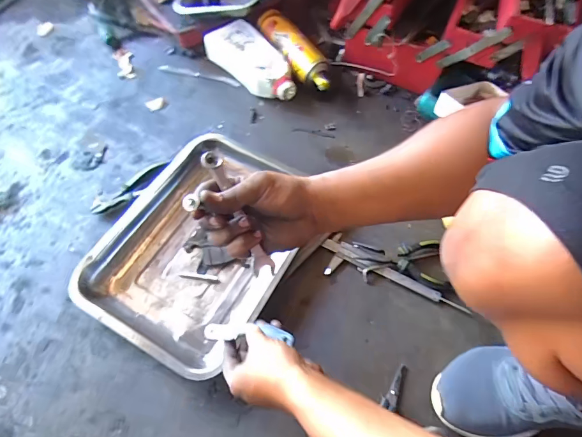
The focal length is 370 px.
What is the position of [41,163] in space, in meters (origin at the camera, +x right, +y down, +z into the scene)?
(-0.452, -0.100, 0.671)

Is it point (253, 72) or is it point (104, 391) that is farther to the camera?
point (253, 72)

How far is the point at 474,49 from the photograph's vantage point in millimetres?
628

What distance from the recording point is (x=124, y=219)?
0.604 metres

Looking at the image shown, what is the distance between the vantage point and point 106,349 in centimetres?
51.7

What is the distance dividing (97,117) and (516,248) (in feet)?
2.469

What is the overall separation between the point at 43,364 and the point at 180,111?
0.484 meters

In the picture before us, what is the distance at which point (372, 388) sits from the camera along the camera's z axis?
497 millimetres

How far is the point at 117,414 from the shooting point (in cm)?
47.8

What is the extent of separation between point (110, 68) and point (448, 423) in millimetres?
878

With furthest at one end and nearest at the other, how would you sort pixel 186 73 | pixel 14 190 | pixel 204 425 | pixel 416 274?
pixel 186 73
pixel 14 190
pixel 416 274
pixel 204 425

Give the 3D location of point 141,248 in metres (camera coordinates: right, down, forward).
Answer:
(-0.236, 0.048, 0.587)

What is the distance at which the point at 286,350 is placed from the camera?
1.252ft

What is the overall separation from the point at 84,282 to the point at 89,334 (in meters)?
0.073

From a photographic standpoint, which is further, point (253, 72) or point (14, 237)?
point (253, 72)

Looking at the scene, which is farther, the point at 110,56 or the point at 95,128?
the point at 110,56

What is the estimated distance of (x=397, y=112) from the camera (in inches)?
29.07

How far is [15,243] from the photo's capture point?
59.8 cm

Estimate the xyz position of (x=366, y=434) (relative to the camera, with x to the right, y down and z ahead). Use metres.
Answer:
(0.058, 0.165, 0.283)

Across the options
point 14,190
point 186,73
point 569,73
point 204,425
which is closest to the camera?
point 569,73

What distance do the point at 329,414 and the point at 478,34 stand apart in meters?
0.644

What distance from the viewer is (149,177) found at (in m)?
0.645

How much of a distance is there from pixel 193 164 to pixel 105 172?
16.3cm
